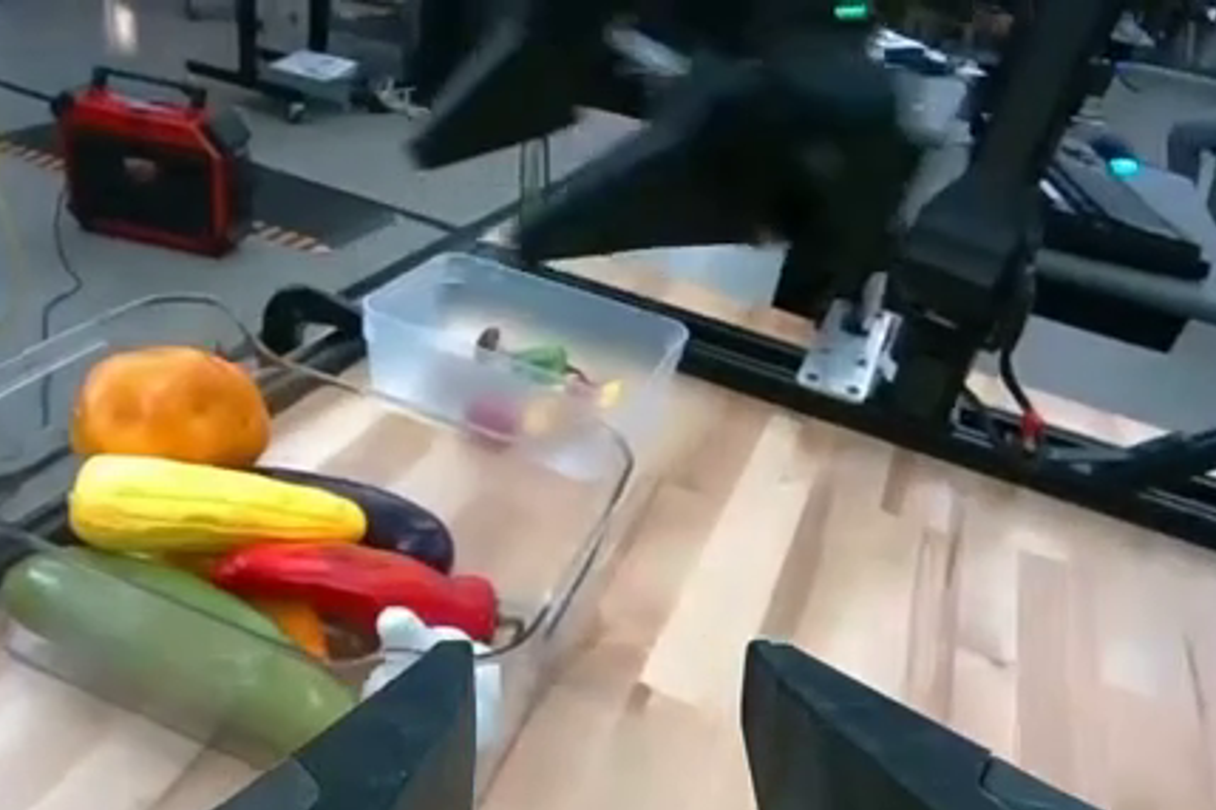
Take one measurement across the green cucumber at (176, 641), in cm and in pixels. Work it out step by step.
Physical span ≈ 6.0 cm
Edge pixels: (145, 713), (204, 581)
Span in pixels = √((204 − 145)² + (713 − 581)²) = 145 px
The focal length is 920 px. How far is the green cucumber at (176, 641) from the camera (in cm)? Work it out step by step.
Depth = focal length × physical span ÷ span in pixels = 920 × 6.0 ÷ 145 = 38.1 cm
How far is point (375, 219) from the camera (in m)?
3.299
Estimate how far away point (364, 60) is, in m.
4.366
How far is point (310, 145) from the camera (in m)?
3.857
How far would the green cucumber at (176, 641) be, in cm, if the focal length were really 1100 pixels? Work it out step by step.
Depth = focal length × physical span ÷ span in pixels = 1100 × 6.0 ÷ 145 = 45.5 cm
